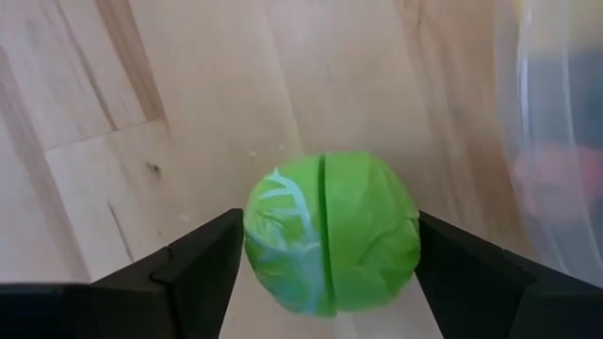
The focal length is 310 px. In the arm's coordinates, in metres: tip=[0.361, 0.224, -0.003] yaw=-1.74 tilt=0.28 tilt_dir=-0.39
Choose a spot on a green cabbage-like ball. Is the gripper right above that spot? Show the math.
Green cabbage-like ball: pixel (330, 235)
Spot straight below the gripper: (332, 225)
Gap right in the picture ≈ -0.005 m
Gap up in the picture ≈ 0.005 m, ignoring height (the point only appears below the landing spot because of the viewpoint)
Picture right, in the arm's axes = (cos(yaw), sin(yaw)) = (cos(-1.74), sin(-1.74)) = (-0.168, -0.986)
Picture up, in the arm's axes = (-sin(yaw), cos(yaw)) = (0.986, -0.168)
Move = gap right · picture right + gap up · picture up = -0.005 · (-0.168, -0.986) + 0.005 · (0.986, -0.168) = (0.006, 0.004) m
Target = tip + move = (0.361, 0.224) + (0.006, 0.004) = (0.367, 0.228) m
Length of the move = √(0.006² + 0.004²) = 0.007 m
Lined up (within 0.02 m)? 0.007 < 0.02, so yes
